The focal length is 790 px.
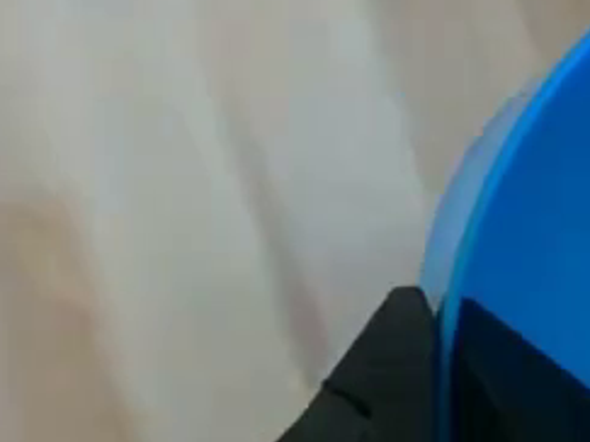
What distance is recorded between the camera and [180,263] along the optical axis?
8.21 inches

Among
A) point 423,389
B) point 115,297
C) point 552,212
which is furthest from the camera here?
point 115,297

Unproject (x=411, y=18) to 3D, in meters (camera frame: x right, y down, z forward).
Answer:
(0.033, -0.057, 0.219)

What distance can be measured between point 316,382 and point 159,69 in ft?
0.305

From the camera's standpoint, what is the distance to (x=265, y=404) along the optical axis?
0.205 m

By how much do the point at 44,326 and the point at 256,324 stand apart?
0.173 ft

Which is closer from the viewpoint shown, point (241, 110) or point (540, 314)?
point (540, 314)

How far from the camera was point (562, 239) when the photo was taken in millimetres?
135

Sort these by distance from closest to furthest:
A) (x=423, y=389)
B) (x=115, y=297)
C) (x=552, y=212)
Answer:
(x=423, y=389) < (x=552, y=212) < (x=115, y=297)

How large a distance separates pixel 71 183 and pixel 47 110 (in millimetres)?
21

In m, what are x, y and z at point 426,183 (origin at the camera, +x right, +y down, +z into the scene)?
(0.036, -0.010, 0.213)

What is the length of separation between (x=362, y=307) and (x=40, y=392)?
0.084m

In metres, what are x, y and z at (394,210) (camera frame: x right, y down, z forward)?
(0.027, -0.003, 0.212)

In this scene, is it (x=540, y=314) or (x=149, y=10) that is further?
(x=149, y=10)

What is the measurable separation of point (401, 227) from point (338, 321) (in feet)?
0.100

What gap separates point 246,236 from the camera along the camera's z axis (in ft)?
0.689

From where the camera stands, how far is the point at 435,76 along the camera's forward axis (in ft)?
0.711

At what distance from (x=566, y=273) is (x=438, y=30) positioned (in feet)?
0.342

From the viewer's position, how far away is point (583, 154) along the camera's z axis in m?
0.133

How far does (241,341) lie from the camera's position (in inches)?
8.14

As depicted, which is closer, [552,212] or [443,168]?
[552,212]

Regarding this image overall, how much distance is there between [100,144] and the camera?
8.33 inches

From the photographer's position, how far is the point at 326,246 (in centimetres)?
21.0
